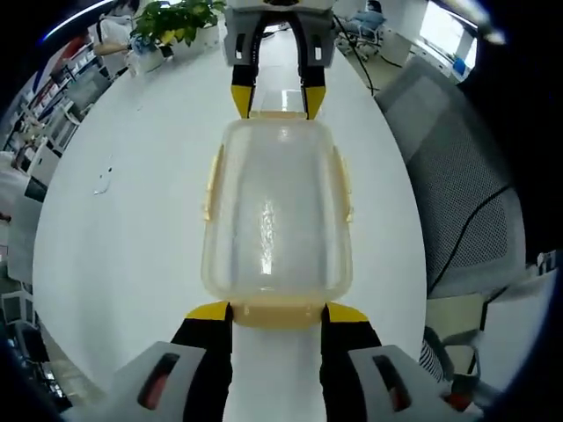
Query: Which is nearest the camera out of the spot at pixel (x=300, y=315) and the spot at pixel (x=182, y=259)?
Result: The nearer one is the spot at pixel (x=300, y=315).
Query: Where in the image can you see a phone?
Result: There isn't a phone in this view.
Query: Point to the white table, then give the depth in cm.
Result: (x=131, y=221), 23.3 cm
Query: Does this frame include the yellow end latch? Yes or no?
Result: Yes.
